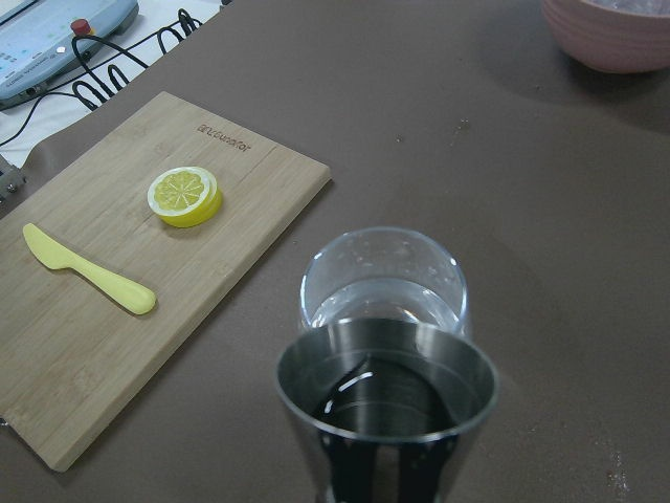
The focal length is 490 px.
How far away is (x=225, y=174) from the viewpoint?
18.72 inches

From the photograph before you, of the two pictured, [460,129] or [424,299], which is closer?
[424,299]

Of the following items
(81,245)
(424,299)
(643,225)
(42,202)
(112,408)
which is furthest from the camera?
(42,202)

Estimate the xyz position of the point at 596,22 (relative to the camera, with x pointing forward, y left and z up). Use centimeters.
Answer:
(45.0, -24.2, 21.5)

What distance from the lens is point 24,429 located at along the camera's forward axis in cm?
35.2

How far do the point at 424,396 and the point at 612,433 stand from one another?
20.8 centimetres

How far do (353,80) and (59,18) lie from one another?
63.2 centimetres

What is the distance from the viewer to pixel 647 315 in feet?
1.212

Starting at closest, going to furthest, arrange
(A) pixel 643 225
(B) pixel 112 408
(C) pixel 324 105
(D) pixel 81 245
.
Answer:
1. (B) pixel 112 408
2. (A) pixel 643 225
3. (D) pixel 81 245
4. (C) pixel 324 105

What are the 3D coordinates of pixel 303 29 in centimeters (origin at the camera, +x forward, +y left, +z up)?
(62.8, 4.2, 28.9)

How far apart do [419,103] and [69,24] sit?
680 millimetres

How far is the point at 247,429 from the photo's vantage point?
1.156 ft

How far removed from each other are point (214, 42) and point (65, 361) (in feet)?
1.447

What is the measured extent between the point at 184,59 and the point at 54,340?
1.280ft

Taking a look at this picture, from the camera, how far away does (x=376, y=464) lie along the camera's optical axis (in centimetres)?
15.5

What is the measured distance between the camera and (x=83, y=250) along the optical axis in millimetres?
439

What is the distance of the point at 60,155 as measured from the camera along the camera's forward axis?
1.745 feet

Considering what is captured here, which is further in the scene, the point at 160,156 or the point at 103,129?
the point at 103,129

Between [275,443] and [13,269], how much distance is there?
0.948 ft

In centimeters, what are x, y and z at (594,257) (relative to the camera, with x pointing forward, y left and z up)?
(40.2, -21.4, -0.2)

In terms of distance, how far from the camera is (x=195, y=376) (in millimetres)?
378

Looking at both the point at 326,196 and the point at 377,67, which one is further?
the point at 377,67

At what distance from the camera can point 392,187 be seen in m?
0.466
